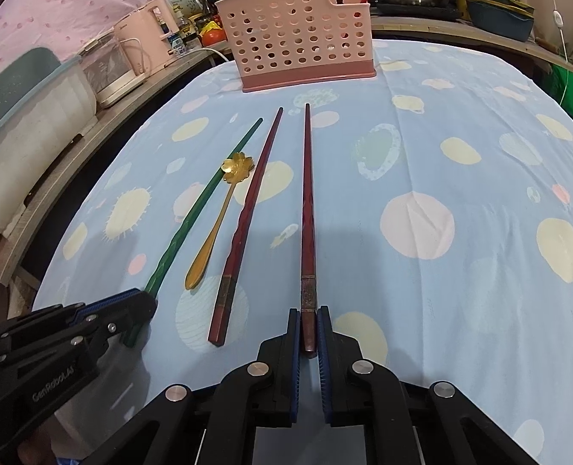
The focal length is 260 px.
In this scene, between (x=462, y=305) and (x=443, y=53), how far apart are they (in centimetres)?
47.6

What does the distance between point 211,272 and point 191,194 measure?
3.44 inches

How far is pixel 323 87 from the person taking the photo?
0.28 meters

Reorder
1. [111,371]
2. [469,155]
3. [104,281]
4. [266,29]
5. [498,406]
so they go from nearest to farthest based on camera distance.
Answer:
[498,406] → [111,371] → [469,155] → [104,281] → [266,29]

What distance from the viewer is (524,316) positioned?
9.0cm

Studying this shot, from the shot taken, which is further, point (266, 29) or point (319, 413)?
point (266, 29)

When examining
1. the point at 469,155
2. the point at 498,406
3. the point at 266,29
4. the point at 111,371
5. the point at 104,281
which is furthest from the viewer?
the point at 266,29

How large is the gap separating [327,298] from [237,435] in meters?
0.09

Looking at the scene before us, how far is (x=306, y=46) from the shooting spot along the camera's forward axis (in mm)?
272

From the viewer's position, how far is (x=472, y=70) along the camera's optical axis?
0.27 meters

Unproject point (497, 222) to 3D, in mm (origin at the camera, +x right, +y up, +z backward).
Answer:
(130, 9, -126)

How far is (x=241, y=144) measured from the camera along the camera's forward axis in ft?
0.79

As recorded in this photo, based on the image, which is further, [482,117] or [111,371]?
[482,117]

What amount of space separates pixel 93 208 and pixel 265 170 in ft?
0.79

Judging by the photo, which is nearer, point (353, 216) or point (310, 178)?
point (353, 216)

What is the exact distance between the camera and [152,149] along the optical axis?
0.30 m

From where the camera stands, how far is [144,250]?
191 mm

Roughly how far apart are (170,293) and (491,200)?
0.726ft

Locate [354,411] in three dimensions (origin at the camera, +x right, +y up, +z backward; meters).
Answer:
(0.018, -0.050, -0.060)

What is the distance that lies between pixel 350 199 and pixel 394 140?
76mm

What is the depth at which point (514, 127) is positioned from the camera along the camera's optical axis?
0.573 ft

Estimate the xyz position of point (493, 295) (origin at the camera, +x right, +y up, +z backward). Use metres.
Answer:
(0.106, -0.031, -0.103)

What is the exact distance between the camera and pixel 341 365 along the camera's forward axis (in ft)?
0.26
